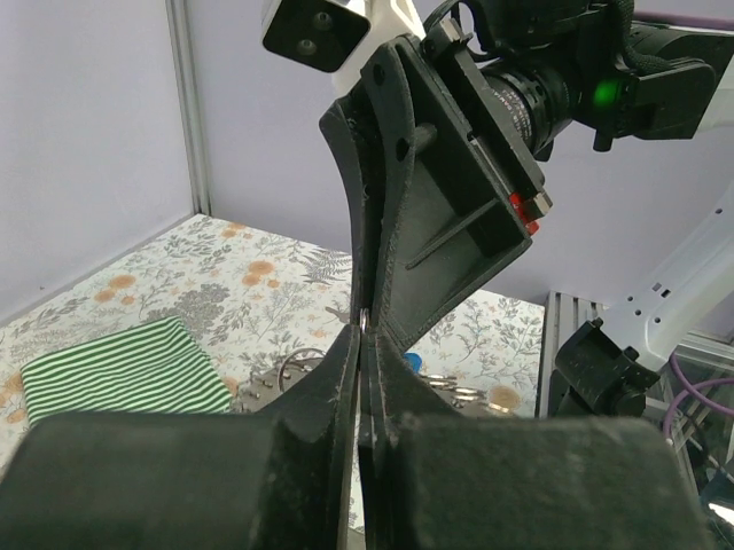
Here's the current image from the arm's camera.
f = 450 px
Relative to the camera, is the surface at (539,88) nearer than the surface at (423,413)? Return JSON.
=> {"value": false}
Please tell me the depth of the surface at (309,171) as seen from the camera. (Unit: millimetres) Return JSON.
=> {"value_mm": 846}
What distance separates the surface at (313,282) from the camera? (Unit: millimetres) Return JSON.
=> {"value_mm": 756}
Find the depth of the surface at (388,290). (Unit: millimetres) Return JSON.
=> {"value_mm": 163}
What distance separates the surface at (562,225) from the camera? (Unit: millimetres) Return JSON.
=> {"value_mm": 735}
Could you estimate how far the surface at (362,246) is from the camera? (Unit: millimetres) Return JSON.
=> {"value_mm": 183}
